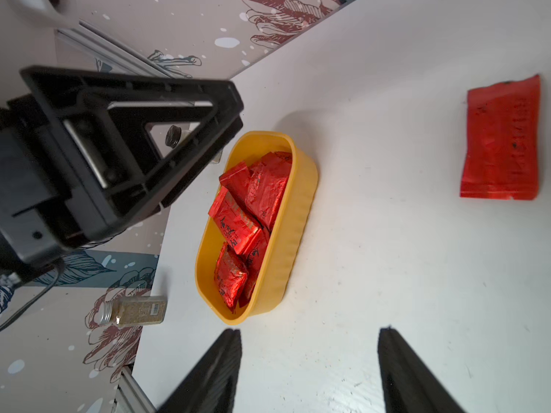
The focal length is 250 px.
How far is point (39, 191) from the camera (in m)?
0.092
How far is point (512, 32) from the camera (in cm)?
24.3
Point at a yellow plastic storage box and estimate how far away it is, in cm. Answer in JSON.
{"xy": [258, 142], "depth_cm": 40.2}
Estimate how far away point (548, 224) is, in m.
0.195
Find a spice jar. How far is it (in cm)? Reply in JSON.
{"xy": [127, 311], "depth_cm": 51.7}
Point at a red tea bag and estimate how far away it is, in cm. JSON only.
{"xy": [501, 174], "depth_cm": 21.5}
